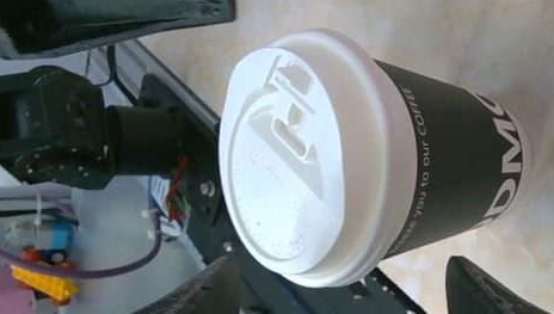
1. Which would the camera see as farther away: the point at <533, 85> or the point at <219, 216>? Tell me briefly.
Farther: the point at <219, 216>
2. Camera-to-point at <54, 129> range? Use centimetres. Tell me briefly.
Around 41 centimetres.
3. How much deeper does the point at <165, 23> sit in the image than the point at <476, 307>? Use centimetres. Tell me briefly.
Around 9 centimetres deeper.
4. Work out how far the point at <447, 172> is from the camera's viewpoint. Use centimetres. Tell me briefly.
About 17 centimetres.
